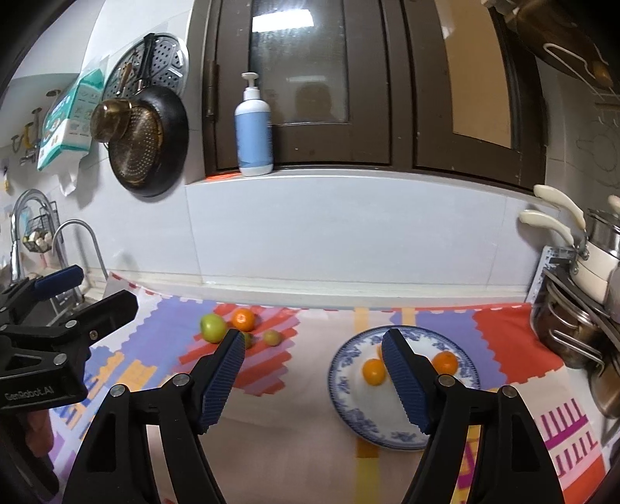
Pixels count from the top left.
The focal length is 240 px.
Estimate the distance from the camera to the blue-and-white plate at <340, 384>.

Around 11.1 in.

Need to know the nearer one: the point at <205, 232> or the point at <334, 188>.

The point at <334, 188>.

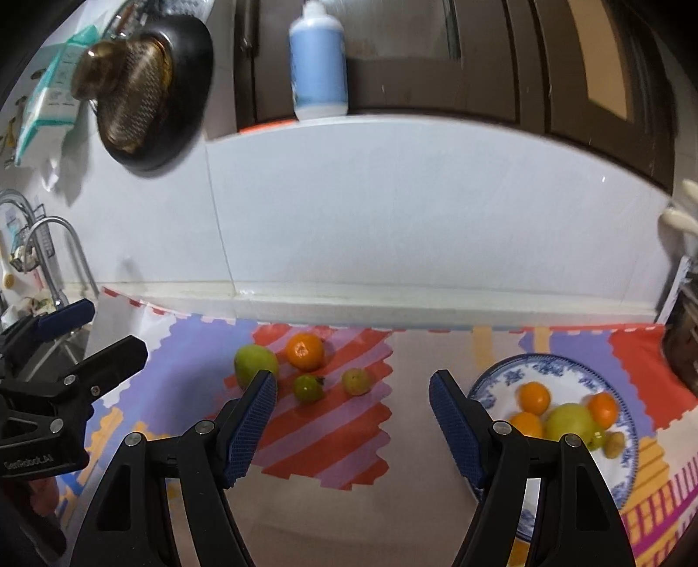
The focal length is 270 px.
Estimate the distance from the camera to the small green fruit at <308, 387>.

Around 9.4 in.

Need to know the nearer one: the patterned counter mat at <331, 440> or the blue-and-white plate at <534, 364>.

The patterned counter mat.

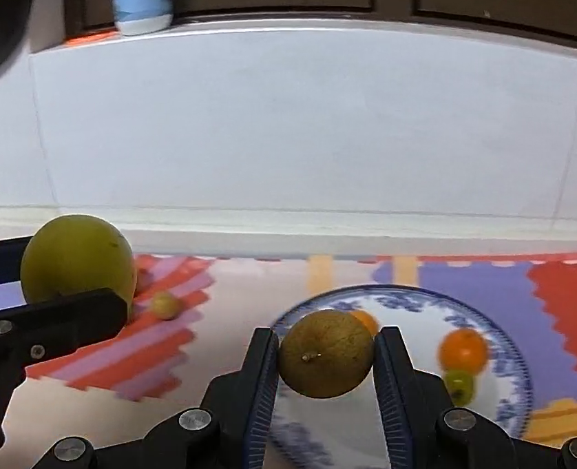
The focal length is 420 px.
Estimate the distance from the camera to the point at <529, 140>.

Around 14.7 in.

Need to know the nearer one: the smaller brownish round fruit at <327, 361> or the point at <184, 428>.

The point at <184, 428>.

